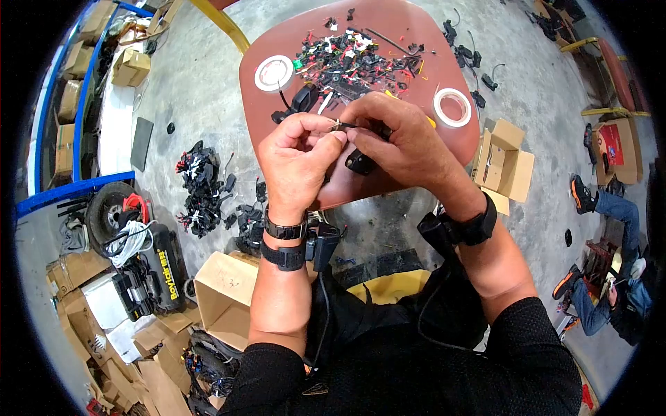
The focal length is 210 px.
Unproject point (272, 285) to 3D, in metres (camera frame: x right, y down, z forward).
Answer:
(-0.089, 0.100, 0.268)

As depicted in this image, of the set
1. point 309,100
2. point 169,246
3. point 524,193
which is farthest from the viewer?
point 169,246

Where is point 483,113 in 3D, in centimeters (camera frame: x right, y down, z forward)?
(57.1, -38.7, 63.1)

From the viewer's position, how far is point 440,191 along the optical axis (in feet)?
0.683

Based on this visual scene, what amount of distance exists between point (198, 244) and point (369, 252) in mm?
878

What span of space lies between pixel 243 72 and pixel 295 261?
35.7 cm

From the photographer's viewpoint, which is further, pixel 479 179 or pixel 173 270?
pixel 173 270

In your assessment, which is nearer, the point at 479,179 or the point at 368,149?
the point at 368,149

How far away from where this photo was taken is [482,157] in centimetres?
55.5

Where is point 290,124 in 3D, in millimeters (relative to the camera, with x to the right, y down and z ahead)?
(-48, -88, 198)

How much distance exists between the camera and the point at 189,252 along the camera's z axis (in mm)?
992

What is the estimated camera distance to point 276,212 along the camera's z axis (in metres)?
0.232

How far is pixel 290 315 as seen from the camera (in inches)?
10.87

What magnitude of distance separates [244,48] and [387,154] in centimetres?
42.2

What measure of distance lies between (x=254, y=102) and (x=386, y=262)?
0.652 m

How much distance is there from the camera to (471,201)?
20.3cm

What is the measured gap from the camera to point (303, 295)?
0.284 metres

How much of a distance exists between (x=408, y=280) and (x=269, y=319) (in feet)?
1.307

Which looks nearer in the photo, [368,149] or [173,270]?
[368,149]

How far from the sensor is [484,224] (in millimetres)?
200

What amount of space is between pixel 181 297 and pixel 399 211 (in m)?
1.275

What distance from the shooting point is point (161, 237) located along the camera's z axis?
794mm

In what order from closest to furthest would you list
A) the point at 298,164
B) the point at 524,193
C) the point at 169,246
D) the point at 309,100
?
1. the point at 298,164
2. the point at 309,100
3. the point at 524,193
4. the point at 169,246
